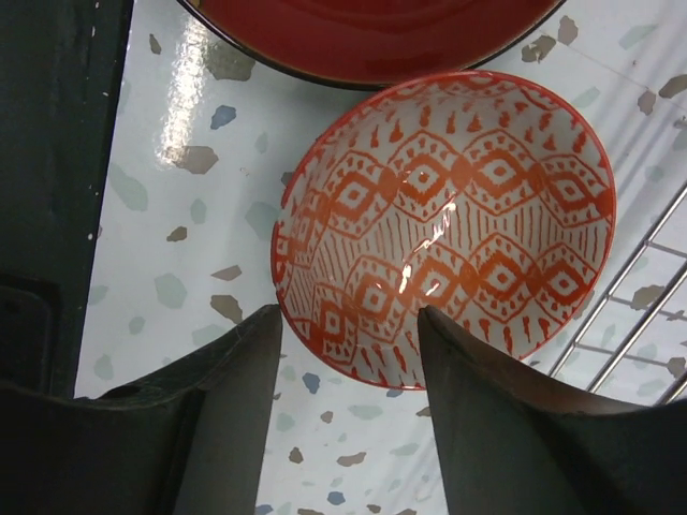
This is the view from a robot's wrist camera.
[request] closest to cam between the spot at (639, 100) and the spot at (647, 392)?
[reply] spot at (639, 100)
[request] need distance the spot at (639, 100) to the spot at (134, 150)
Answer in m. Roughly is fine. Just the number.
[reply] 0.21
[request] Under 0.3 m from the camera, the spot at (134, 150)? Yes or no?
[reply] yes
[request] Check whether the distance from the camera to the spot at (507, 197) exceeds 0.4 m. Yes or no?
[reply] no
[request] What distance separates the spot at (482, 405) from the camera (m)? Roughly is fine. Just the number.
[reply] 0.08
